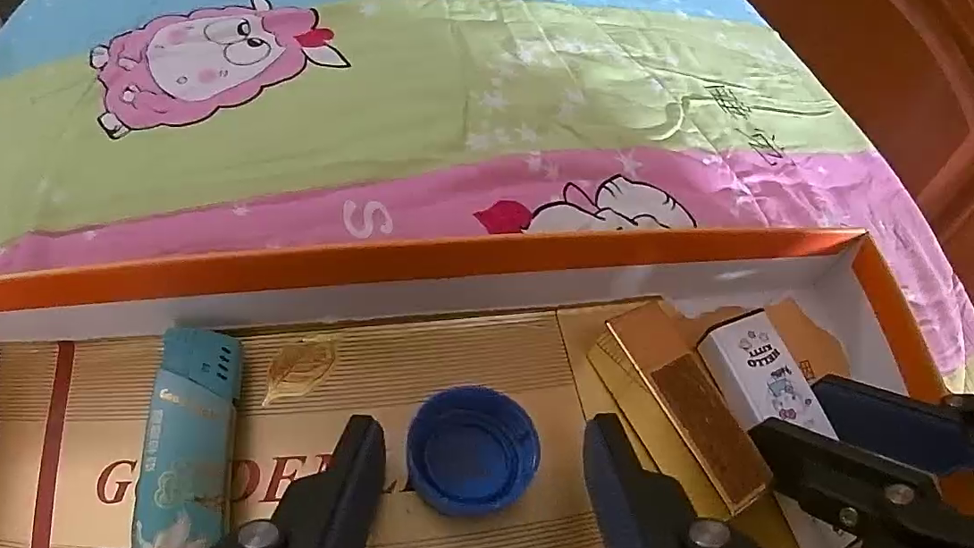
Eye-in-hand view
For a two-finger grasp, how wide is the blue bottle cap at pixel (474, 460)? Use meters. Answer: 0.031
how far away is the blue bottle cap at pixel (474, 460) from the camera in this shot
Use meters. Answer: 0.124
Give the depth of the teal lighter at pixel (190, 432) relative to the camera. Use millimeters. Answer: 110
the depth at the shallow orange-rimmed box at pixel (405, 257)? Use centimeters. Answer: 12.9
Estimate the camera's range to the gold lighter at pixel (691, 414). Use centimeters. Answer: 12.5
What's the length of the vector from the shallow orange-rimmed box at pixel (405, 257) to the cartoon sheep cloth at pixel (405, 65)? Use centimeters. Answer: 12.6
